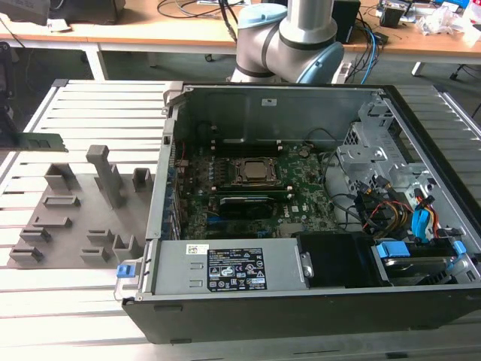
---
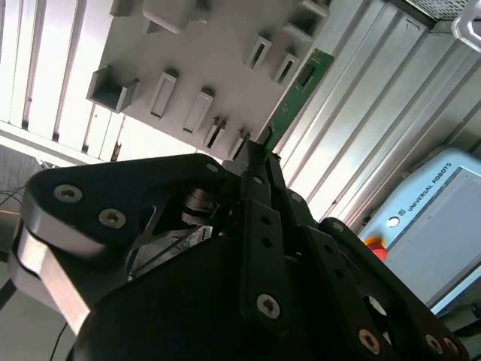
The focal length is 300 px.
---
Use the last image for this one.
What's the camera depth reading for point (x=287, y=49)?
I'd say 33.7 cm.
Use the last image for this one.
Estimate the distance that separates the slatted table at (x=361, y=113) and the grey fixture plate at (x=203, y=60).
Straight line: 20.6 cm.
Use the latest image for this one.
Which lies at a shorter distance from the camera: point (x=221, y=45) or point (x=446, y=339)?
Going with point (x=446, y=339).
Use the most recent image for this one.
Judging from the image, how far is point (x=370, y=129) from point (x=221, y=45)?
Approximately 21.7 cm.
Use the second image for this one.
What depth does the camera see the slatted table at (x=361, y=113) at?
37.9 cm.
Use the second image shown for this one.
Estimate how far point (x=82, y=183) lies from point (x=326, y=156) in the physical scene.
It's about 36.7 cm.
